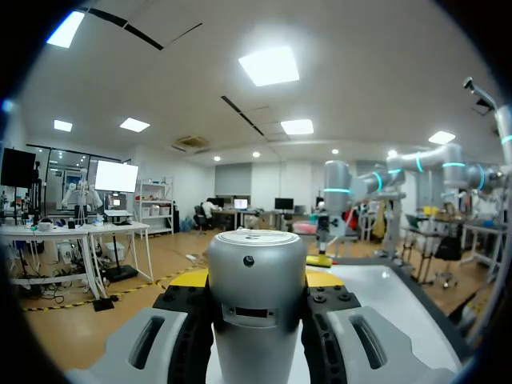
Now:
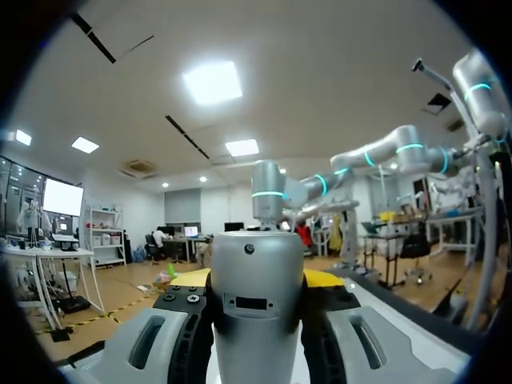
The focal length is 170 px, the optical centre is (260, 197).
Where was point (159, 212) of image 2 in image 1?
[210, 184]
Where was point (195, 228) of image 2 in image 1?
[245, 201]
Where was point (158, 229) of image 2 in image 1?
[208, 200]
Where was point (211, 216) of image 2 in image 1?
[262, 190]
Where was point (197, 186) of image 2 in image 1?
[249, 160]
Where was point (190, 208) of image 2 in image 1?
[240, 181]
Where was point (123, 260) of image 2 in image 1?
[171, 229]
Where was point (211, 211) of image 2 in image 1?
[262, 185]
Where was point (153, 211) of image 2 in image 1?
[203, 183]
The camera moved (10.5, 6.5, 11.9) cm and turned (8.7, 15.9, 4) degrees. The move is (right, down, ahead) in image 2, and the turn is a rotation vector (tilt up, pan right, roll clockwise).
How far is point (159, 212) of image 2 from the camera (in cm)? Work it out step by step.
In image 1: (210, 184)
Lens distortion: too large to triangulate
Depth ≈ 513.3 cm
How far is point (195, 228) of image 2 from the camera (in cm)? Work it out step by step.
In image 1: (245, 201)
Lens distortion: small
Corrected for the turn = (245, 201) rotated by (-8.7, -15.9, -4) degrees = (196, 231)
Parallax in y = 231 - 228 = 3 px, too small to triangulate
Depth ≈ 489.0 cm
